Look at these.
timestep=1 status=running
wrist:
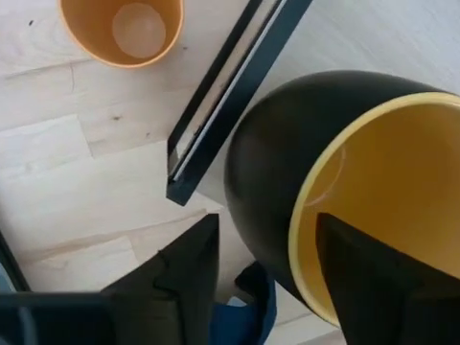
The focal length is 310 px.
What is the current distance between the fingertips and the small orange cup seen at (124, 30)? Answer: Around 26.6 centimetres
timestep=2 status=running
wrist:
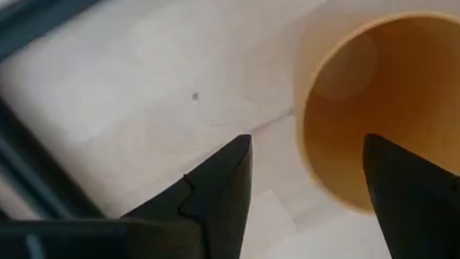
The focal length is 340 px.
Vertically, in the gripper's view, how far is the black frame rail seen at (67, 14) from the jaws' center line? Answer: Up by 3.4 centimetres
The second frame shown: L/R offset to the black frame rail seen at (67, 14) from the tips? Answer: Left by 12.5 centimetres
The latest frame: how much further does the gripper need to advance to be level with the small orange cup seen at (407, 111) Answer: Around 6.6 centimetres
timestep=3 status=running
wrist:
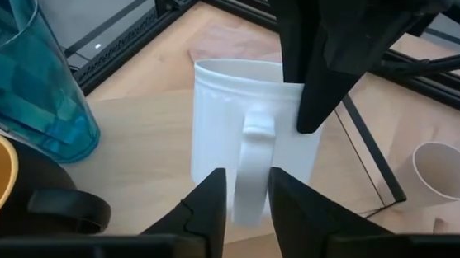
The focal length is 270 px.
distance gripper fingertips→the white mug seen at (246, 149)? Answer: Around 1.4 centimetres
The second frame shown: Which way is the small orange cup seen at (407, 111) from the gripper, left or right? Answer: Right
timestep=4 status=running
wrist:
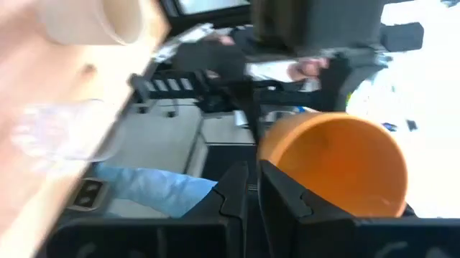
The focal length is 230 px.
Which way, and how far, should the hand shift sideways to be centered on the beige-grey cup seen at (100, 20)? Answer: Left by 15.3 centimetres
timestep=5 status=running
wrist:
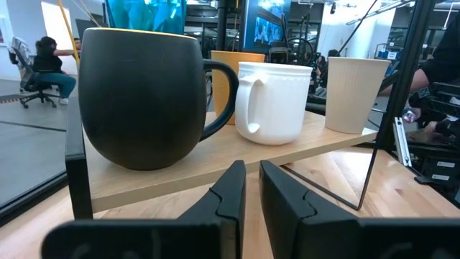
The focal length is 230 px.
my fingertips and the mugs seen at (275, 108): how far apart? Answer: Around 14.2 centimetres
